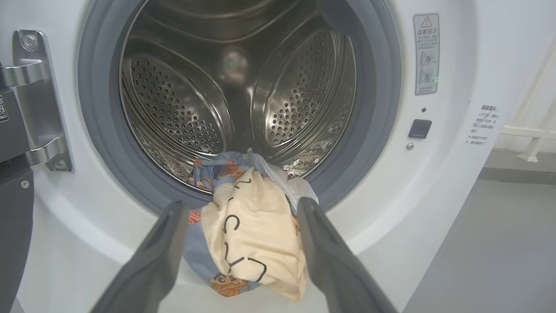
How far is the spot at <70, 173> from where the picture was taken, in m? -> 0.286
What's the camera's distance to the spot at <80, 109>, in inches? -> 10.4
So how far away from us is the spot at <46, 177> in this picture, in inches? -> 11.0
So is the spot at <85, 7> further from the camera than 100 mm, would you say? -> Yes
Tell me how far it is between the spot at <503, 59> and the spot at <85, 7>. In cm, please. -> 40.3
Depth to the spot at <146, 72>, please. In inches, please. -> 23.0
